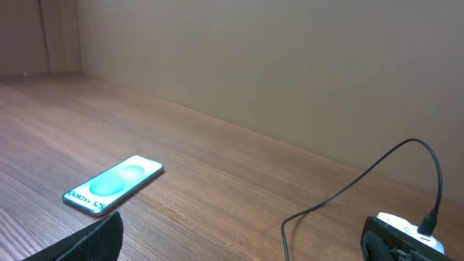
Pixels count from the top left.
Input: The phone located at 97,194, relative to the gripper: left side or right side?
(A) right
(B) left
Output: B
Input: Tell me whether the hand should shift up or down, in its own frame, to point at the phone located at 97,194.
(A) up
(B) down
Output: B
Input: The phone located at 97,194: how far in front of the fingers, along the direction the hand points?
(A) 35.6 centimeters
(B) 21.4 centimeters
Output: B
